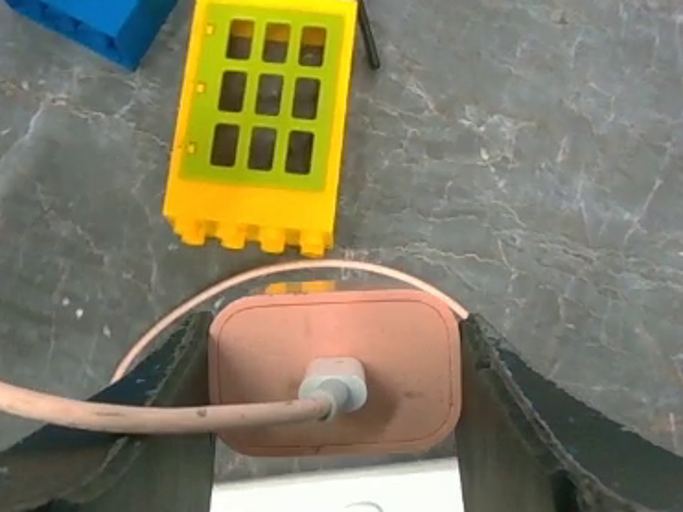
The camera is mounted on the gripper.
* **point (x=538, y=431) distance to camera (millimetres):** 90
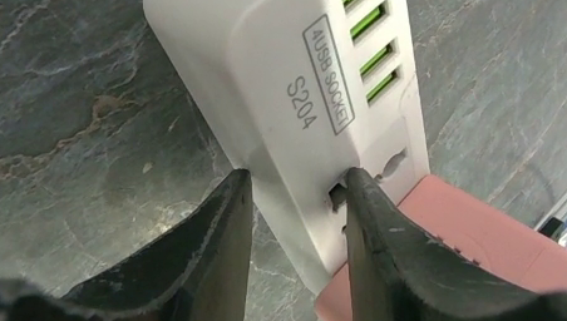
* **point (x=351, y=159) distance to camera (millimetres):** 142
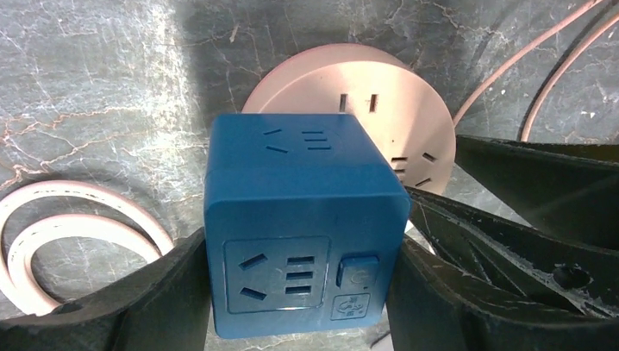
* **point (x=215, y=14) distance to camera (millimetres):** 153
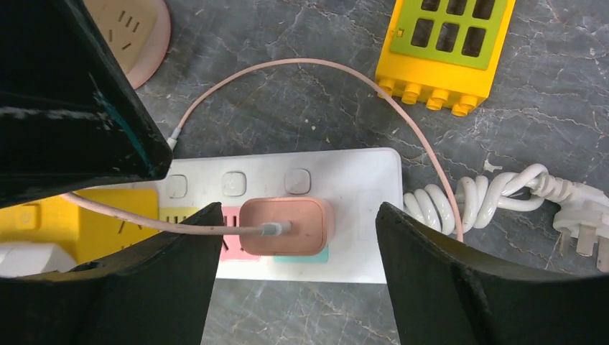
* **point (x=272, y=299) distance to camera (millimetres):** 218
